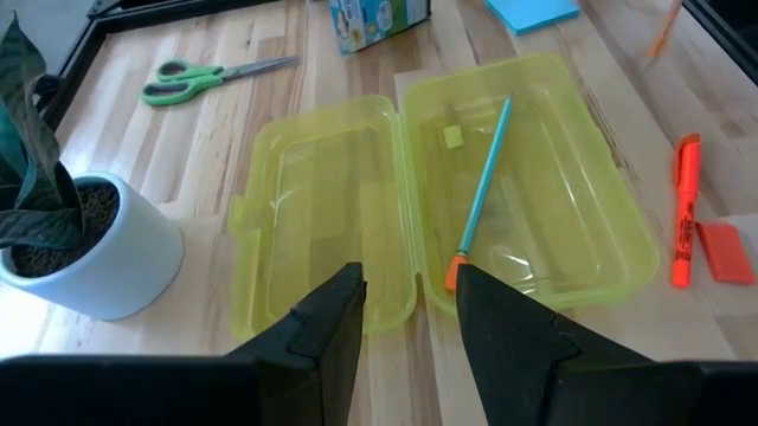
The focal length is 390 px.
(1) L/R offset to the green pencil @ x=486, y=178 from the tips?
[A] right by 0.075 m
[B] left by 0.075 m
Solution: A
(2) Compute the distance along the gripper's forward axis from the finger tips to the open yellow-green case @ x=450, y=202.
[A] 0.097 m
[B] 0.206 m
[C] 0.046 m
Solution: B
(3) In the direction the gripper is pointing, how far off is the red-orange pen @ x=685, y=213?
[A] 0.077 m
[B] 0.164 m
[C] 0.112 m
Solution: B
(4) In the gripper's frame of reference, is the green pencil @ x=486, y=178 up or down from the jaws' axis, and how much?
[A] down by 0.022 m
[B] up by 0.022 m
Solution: A
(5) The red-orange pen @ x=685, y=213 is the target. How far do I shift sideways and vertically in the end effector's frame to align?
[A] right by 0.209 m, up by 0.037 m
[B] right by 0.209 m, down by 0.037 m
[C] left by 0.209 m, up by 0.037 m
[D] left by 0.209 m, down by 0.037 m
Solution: B
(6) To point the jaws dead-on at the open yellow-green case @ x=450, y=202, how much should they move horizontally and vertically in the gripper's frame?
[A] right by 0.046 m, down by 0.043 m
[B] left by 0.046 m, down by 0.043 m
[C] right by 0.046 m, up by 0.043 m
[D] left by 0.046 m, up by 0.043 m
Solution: A
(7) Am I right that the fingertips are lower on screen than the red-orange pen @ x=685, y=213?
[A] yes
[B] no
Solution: A
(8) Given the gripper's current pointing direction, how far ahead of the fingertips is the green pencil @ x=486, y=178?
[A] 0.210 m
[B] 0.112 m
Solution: A
